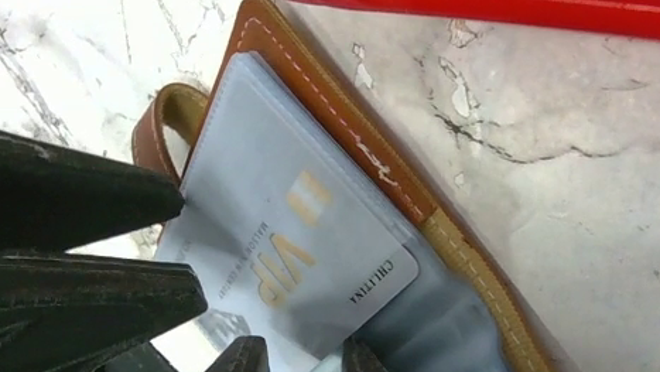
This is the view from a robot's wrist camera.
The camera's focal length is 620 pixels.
Q1. how far do I still have to push forward to be even with the white VIP credit card
I need it in cm. A rough figure will do. Tell me briefly.
A1. The white VIP credit card is 1 centimeter ahead.

